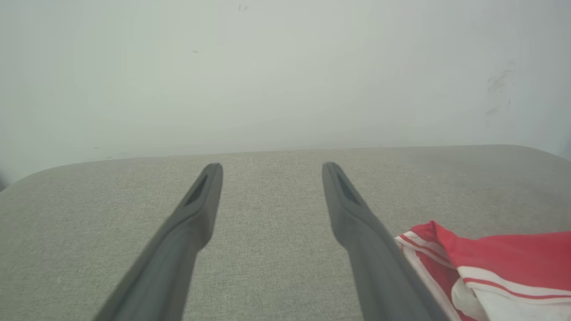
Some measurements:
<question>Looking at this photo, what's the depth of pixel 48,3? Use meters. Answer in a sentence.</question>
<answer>Seen from the camera, pixel 48,3 lies at a depth of 0.461 meters.</answer>
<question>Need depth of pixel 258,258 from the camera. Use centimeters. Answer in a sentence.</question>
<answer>Along the camera's viewing axis, pixel 258,258 is 25.9 centimeters out.</answer>
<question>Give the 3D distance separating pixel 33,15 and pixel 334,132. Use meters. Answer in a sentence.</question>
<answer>Measured in 3D, the distance from pixel 33,15 to pixel 334,132 is 0.721 meters.</answer>
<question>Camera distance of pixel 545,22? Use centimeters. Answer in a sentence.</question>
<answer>The distance between the lens and pixel 545,22 is 65.8 centimeters.</answer>
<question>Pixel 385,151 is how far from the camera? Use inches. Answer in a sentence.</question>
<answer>In camera coordinates, pixel 385,151 has a depth of 20.2 inches.</answer>
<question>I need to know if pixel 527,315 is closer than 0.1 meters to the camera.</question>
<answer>No</answer>
